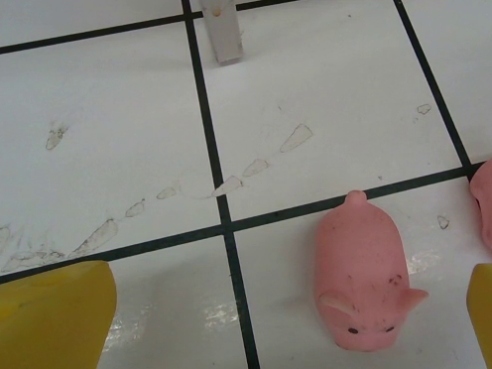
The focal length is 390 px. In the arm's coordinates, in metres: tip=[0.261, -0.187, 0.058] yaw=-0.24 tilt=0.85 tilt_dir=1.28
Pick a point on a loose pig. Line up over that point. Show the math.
Loose pig: at (362, 281)
Spot straight below the gripper: (282, 288)
Gap right in the image ≈ 0.024 m
Gap up in the image ≈ 0.001 m
Image right, in the arm's axes = (cos(yaw), sin(yaw)) = (cos(-0.24), sin(-0.24)) = (0.971, -0.238)
Image up, in the arm's axes = (-sin(yaw), cos(yaw)) = (0.238, 0.971)
Move = gap right * image right + gap up * image up = 0.024 * (0.971, -0.238) + 0.001 * (0.238, 0.971) = (0.024, -0.005) m
New position = tip + move = (0.261, -0.187) + (0.024, -0.005) = (0.285, -0.192) m
Distance to move = sqrt(0.024^2 + (-0.005)^2) = 0.025 m
Lined up before the move (within 0.02 m)? 0.025 >= 0.02, so no
